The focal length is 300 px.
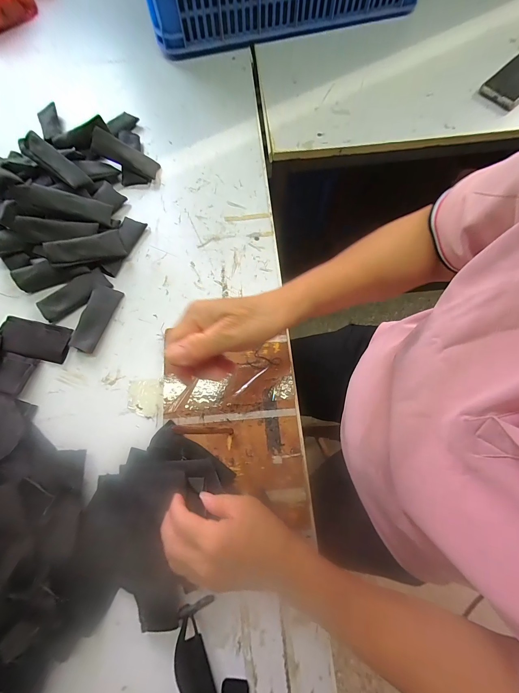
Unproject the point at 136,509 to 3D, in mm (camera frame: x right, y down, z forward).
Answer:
(-141, 186, 338)

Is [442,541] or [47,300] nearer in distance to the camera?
[442,541]

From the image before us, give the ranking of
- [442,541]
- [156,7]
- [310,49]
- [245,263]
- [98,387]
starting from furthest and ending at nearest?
[310,49]
[156,7]
[245,263]
[98,387]
[442,541]

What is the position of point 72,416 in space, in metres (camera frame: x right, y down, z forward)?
(-0.258, 0.096, 0.407)

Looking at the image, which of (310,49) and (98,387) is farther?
(310,49)

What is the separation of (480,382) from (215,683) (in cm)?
40.4

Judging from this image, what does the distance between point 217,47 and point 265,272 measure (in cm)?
52.7

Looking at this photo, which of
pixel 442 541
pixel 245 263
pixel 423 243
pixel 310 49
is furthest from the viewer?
pixel 310 49

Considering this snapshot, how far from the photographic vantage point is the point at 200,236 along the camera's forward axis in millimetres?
498

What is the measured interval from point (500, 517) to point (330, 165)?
2.044ft

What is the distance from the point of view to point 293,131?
0.565m

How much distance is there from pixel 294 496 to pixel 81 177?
0.564 meters

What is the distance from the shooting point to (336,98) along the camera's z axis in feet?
1.838

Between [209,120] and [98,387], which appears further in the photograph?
[209,120]

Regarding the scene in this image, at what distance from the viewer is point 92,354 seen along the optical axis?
17.17 inches

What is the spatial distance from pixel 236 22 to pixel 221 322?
2.370ft

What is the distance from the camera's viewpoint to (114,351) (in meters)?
0.439

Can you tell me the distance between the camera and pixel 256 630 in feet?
1.111

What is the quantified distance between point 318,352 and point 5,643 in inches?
18.63

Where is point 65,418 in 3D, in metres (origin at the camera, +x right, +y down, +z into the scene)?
(-0.266, 0.098, 0.406)

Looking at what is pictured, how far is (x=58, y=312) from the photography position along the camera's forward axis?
445mm

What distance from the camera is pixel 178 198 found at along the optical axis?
52.2 centimetres

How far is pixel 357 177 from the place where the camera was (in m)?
0.670
